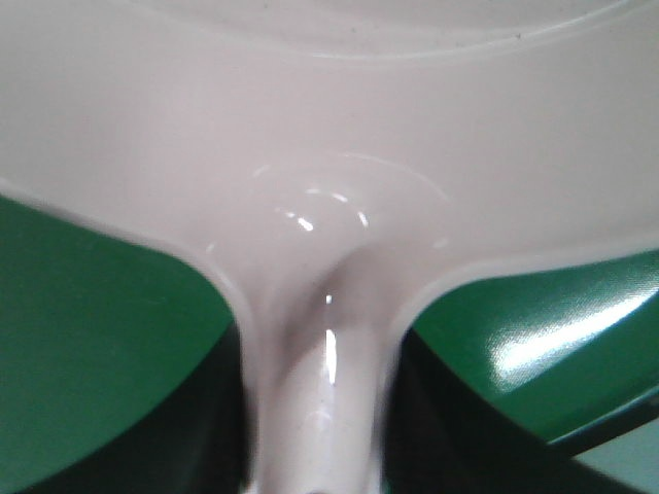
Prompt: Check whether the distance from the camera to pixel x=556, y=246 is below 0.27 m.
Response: yep

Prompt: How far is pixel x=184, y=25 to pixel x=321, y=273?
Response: approximately 0.065 m

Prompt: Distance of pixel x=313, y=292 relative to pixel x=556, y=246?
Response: approximately 0.070 m

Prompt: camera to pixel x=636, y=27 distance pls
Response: approximately 0.110 m

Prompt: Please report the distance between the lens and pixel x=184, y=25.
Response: approximately 0.117 m

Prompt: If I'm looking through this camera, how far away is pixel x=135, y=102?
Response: approximately 0.120 m

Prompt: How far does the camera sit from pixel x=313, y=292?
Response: approximately 0.111 m

